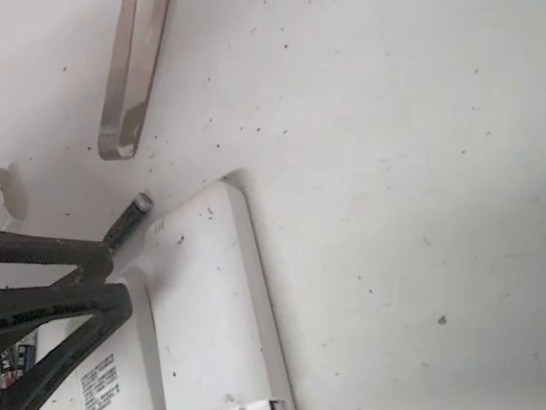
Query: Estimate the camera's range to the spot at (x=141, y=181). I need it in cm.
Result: 29.9
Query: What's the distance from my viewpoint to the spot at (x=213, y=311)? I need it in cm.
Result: 22.0
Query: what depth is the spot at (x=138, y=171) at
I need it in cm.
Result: 30.3
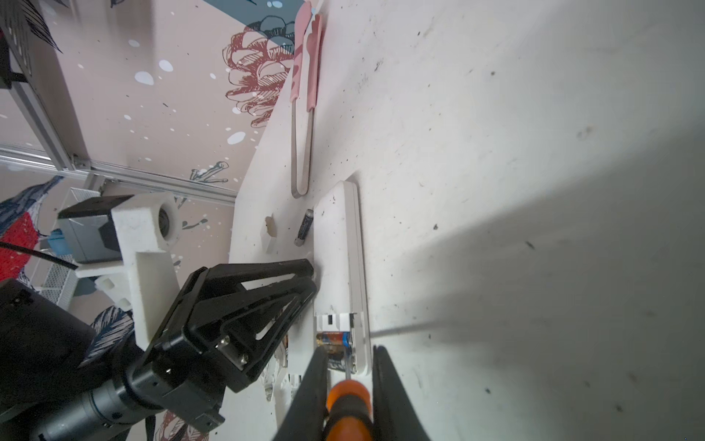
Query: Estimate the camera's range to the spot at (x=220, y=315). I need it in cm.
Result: 16.0
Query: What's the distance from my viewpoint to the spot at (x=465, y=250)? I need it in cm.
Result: 11.4
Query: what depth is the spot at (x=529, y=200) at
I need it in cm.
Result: 9.5
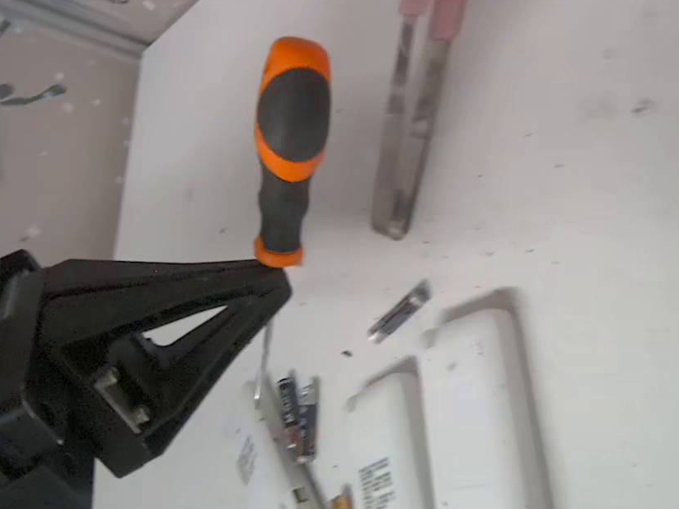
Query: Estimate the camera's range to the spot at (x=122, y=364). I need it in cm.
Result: 22.2
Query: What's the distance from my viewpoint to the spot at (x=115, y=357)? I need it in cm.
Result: 21.8
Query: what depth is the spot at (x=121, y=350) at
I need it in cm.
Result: 22.1
